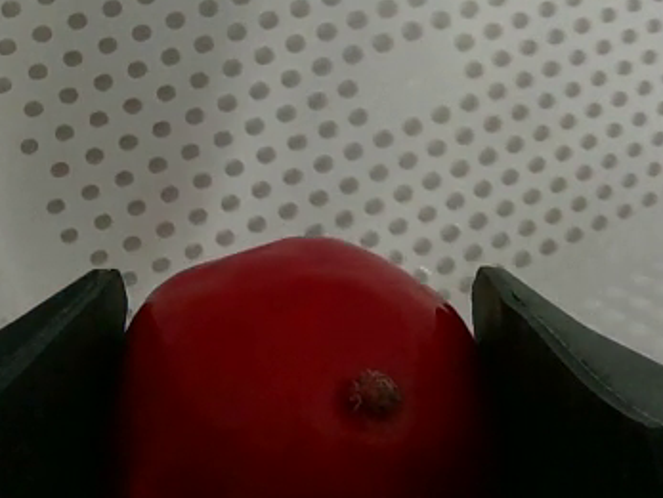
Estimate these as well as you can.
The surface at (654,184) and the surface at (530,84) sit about 3 inches from each other.
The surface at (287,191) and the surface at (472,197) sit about 3 inches from each other.
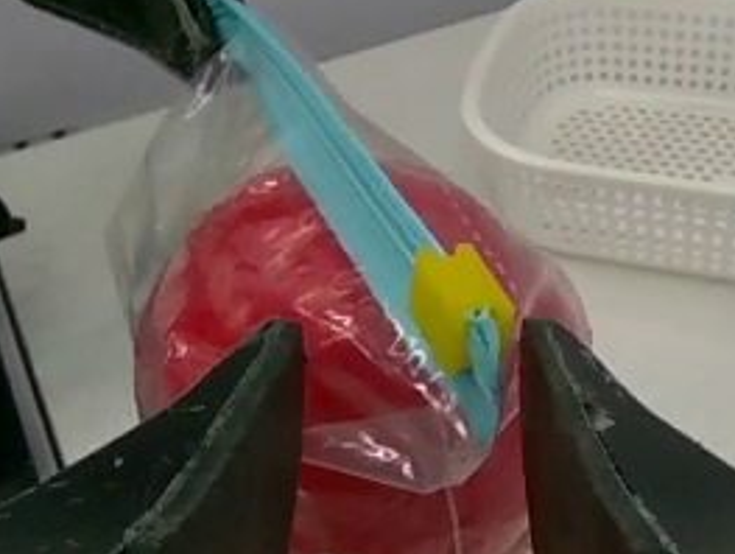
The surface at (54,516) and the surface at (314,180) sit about 4 inches from each other.
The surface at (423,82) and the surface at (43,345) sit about 14 inches from each other.
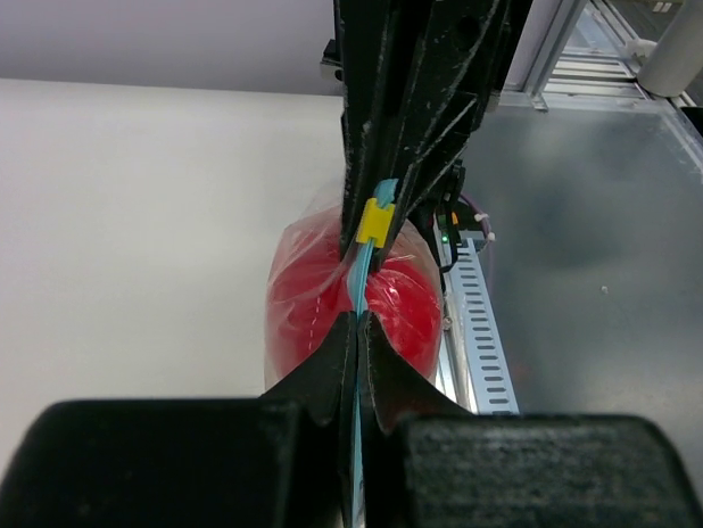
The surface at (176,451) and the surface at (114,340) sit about 17 inches from each other.
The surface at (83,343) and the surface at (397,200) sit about 15 inches from each other.
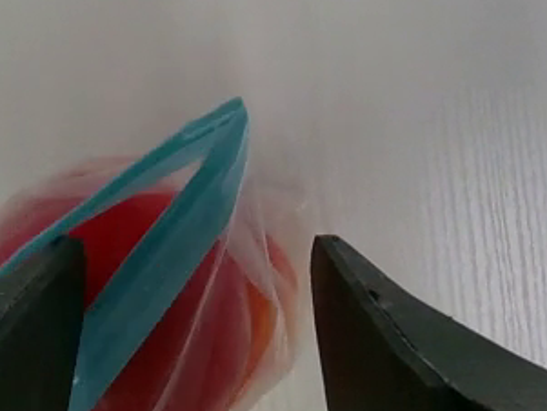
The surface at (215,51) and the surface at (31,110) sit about 3 inches from each other.
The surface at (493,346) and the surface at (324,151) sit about 8 inches from each other.
